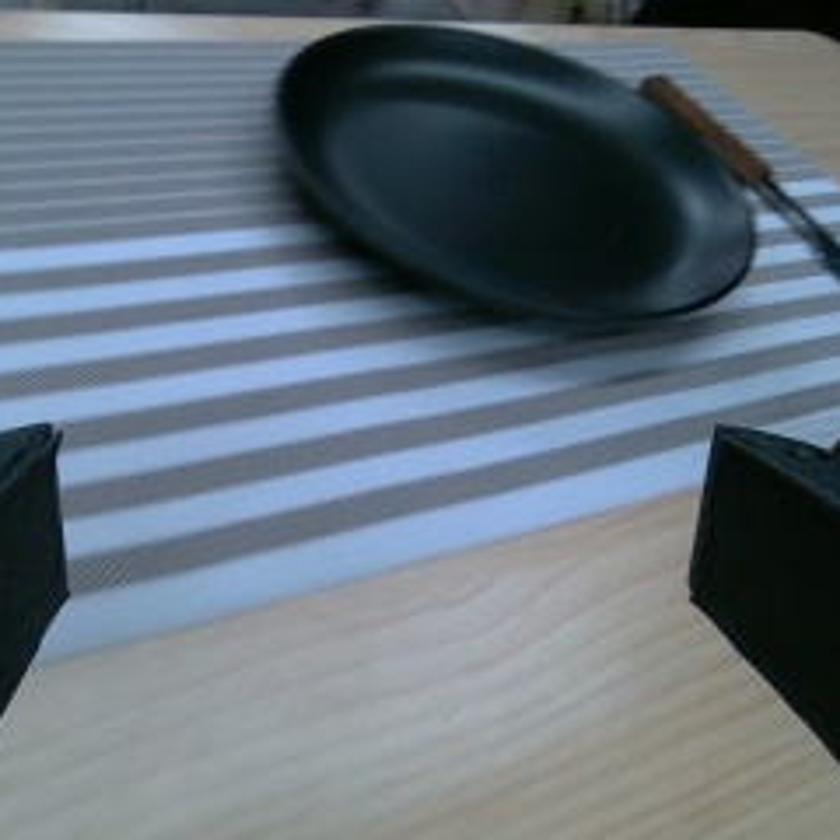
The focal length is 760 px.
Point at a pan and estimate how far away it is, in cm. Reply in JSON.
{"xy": [488, 162], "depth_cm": 36.4}
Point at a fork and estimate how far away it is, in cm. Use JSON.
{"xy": [827, 253], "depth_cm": 37.9}
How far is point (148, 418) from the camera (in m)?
0.239
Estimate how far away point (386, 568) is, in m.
0.222
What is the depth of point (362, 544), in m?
0.225
